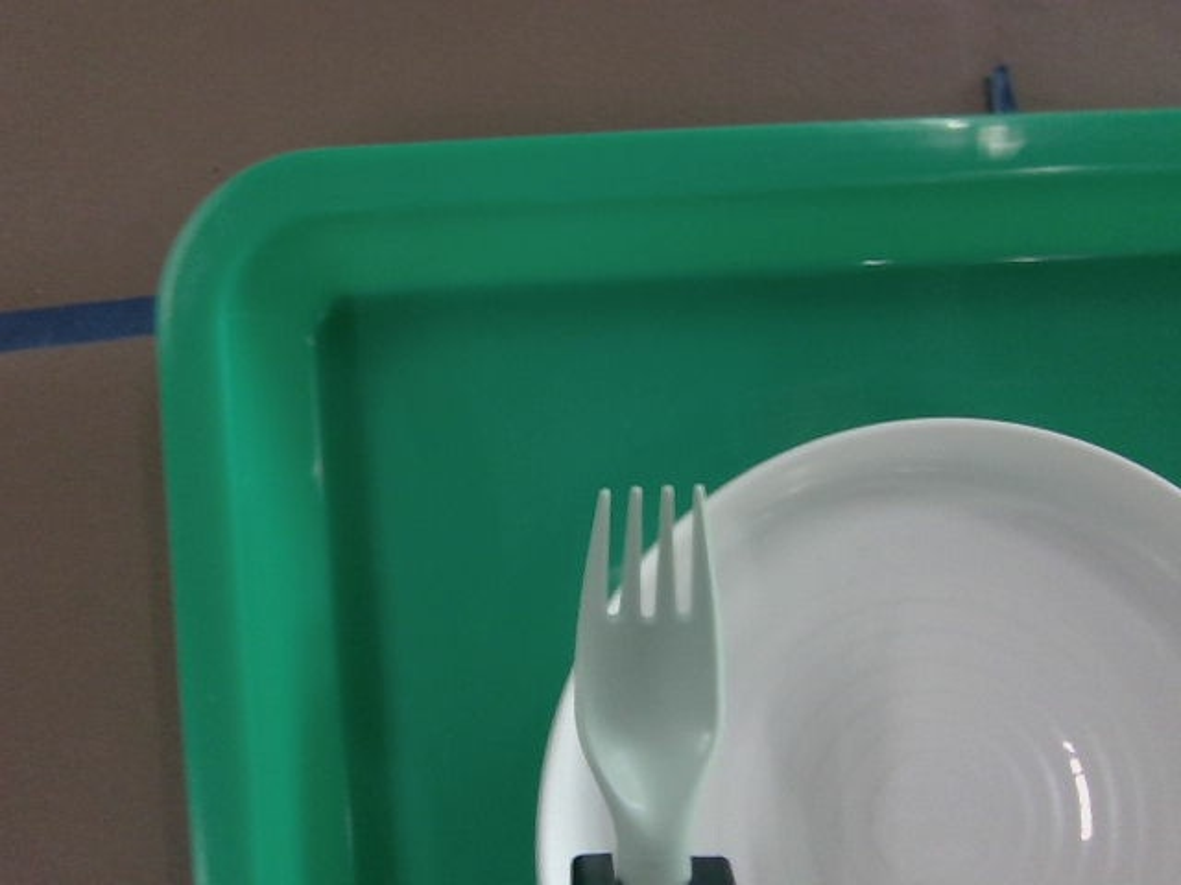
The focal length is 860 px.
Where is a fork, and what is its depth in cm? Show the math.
Pixel: (646, 684)
Opposite edges: (575, 691), (719, 682)
Apparent span = √((719 - 575)² + (691 - 682)²) = 144 px
Physical span ≈ 2.5 cm
Depth = focal length × physical span / apparent span = 860 × 2.5 / 144 = 14.9 cm
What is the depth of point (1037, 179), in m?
0.19
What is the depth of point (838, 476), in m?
0.20
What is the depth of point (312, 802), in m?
0.20
